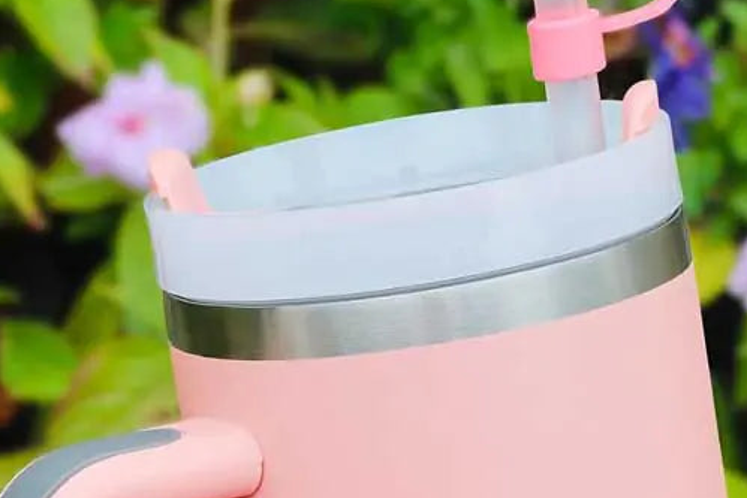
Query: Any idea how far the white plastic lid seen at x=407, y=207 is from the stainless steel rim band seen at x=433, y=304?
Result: 18 mm
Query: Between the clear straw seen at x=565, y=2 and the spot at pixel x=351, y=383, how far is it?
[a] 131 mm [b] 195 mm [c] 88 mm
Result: [c] 88 mm
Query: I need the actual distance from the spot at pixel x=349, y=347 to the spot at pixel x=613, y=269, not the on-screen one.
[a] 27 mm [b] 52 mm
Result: [b] 52 mm
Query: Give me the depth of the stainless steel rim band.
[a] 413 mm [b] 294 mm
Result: [a] 413 mm
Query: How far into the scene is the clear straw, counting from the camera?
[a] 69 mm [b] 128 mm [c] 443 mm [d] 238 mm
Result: [c] 443 mm
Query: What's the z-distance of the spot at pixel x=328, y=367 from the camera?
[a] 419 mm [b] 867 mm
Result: [a] 419 mm
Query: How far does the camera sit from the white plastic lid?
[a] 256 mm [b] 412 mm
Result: [b] 412 mm
